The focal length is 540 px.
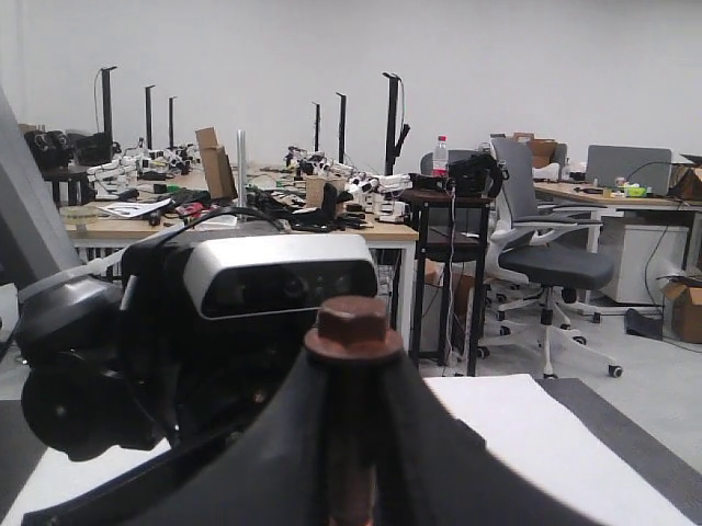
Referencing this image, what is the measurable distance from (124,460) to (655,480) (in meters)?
0.545

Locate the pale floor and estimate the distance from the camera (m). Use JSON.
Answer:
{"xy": [646, 344], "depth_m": 3.056}

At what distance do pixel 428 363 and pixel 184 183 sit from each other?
1.672 metres

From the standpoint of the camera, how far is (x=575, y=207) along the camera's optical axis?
316.6cm

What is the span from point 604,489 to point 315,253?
0.491 metres

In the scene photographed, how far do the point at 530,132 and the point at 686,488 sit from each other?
478.5cm

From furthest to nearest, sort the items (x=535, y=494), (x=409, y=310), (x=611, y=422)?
(x=409, y=310) > (x=611, y=422) > (x=535, y=494)

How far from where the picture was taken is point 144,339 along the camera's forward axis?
0.766 feet

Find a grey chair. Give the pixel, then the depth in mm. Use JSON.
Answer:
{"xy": [547, 264], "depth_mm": 2617}

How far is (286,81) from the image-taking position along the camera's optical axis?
4655mm

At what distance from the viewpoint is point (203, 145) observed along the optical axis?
2318 mm

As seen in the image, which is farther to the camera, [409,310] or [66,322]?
[409,310]

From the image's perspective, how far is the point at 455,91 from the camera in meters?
4.840

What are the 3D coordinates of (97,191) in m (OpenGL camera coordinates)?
(-1.144, 0.213, -2.431)

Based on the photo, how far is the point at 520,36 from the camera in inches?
189.62

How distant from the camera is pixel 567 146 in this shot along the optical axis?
4.967m

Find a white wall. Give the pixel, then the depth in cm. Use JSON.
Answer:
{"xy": [440, 44], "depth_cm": 475.2}

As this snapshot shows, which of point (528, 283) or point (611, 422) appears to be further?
point (528, 283)

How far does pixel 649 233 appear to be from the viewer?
3489 mm

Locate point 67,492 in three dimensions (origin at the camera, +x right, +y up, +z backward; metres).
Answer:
(-0.264, -0.236, -0.503)
